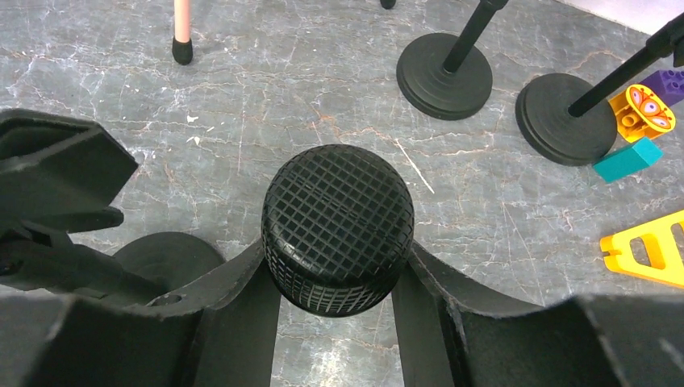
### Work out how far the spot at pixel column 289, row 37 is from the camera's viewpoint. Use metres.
0.394 m

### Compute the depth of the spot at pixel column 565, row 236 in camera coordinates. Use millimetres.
355 mm

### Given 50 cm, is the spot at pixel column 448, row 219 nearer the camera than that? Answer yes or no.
Yes

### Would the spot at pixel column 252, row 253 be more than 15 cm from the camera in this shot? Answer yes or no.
No

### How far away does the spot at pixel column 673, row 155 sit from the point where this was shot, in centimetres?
40.6 cm

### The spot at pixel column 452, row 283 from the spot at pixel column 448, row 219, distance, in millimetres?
272 mm

